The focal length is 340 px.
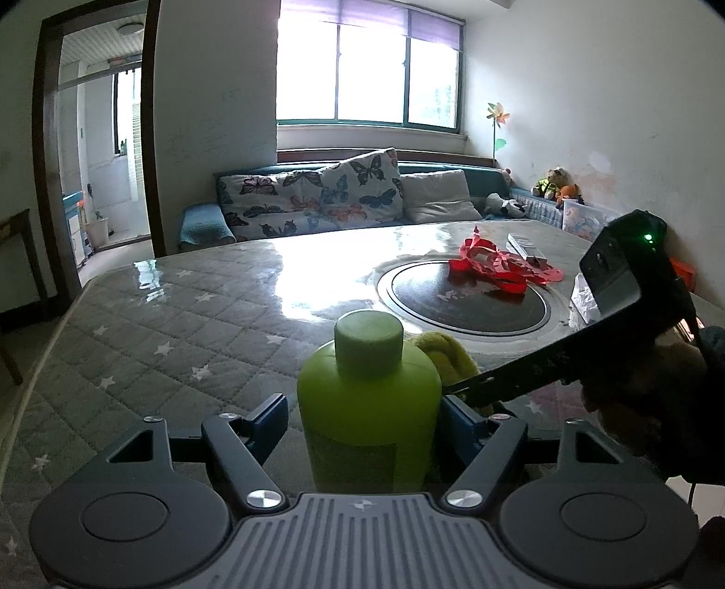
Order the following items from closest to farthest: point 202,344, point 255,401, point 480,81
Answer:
1. point 255,401
2. point 202,344
3. point 480,81

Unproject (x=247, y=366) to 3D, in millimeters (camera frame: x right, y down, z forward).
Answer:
(-103, 64, 293)

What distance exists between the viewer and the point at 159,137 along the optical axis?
5.146 ft

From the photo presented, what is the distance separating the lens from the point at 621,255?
0.552ft

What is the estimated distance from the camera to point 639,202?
1.670 m

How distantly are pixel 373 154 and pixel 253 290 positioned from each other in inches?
71.14

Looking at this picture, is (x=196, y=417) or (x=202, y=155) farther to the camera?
(x=202, y=155)

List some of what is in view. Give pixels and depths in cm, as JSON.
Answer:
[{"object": "green bottle", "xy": [369, 399], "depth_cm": 11.3}, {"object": "cloth", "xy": [444, 352], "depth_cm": 21.4}]

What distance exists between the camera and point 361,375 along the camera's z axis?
11.4 cm

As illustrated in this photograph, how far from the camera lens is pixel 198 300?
1.344 feet

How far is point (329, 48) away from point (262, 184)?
5.439ft

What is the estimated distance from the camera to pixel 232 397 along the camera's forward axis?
0.255m

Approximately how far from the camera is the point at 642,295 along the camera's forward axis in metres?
0.153

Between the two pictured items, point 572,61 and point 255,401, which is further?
point 572,61

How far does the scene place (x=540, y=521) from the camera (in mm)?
46

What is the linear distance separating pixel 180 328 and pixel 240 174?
5.345ft

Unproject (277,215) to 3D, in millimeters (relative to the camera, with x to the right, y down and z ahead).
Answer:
(-448, -421, 1755)

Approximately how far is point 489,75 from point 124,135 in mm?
3936
